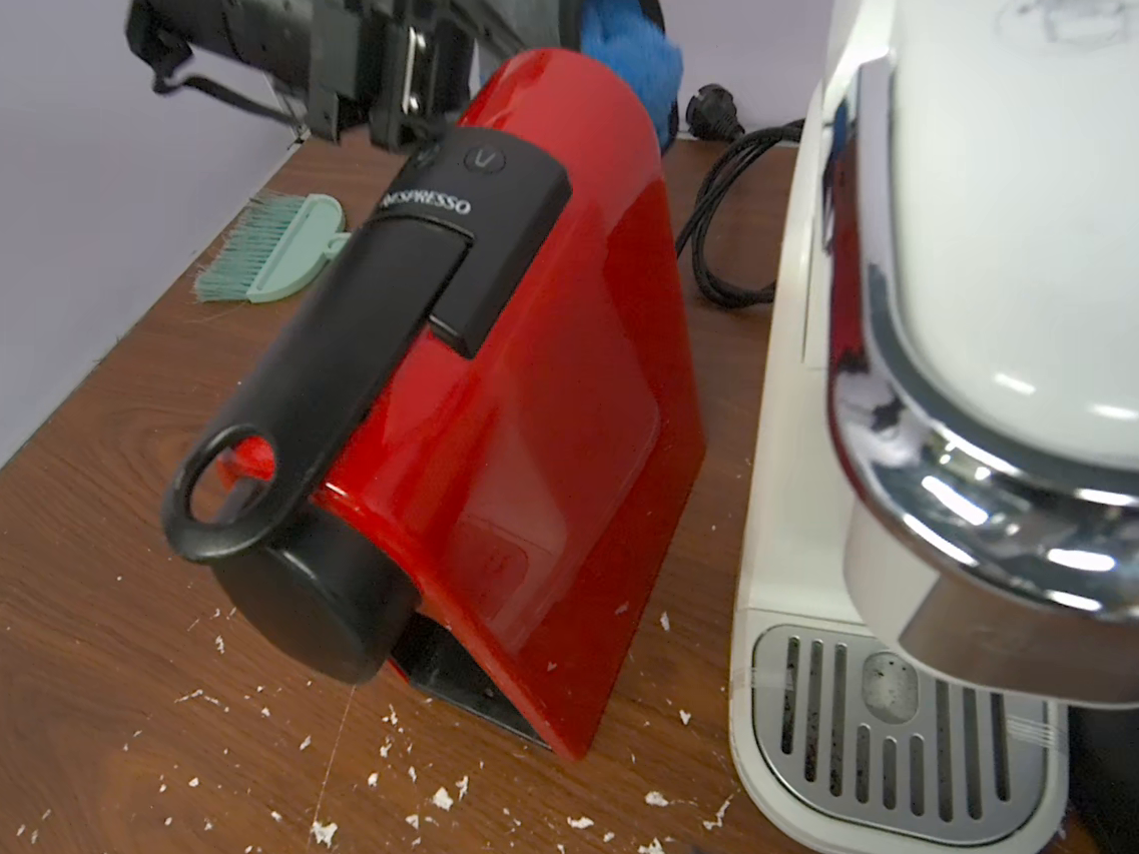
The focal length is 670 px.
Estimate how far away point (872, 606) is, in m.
0.15
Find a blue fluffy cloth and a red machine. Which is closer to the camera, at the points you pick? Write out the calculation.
Blue fluffy cloth: pixel (623, 37), depth ≈ 27.6 cm
Red machine: pixel (463, 472), depth ≈ 18.5 cm
Depths: 18.5 < 27.6
Closer to the camera: red machine
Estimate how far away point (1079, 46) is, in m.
0.11
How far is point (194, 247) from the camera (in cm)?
68.9
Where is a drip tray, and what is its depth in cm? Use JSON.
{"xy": [904, 751], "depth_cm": 25.5}
